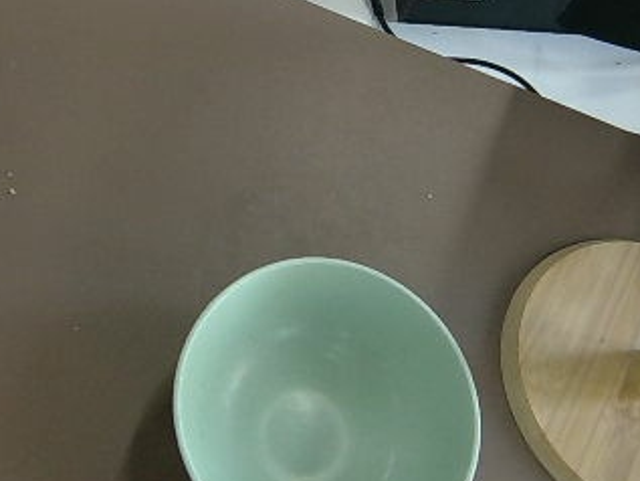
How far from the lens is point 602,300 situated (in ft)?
1.69

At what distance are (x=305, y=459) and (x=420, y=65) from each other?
0.25 metres

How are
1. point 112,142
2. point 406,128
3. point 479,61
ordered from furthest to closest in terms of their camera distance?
point 479,61
point 406,128
point 112,142

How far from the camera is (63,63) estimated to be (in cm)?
51.1

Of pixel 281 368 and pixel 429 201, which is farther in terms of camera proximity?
pixel 429 201

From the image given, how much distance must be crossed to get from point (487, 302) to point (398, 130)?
0.358 feet

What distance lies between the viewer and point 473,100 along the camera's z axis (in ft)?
1.84

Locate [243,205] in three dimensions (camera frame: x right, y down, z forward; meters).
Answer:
(-0.041, -0.019, 0.503)

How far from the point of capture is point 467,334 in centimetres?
50.3

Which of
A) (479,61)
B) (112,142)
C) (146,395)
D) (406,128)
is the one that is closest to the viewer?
(146,395)

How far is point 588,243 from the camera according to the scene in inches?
20.86

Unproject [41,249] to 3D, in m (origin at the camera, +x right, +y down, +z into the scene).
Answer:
(-0.142, 0.005, 0.468)

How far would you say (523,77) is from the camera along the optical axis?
2.322 feet

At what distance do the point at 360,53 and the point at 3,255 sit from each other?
24.0 cm

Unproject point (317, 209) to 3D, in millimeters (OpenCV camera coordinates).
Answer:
(-1, -17, 512)

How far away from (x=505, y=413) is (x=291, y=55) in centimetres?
23.0

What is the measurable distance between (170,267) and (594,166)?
0.843ft

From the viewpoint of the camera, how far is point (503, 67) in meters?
0.69

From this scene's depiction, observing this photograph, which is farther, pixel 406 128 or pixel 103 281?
pixel 406 128

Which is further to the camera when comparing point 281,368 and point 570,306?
point 570,306

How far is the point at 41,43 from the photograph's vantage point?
51.3 centimetres

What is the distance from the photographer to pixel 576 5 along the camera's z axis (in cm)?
54.1

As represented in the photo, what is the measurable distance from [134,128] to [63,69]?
0.177ft
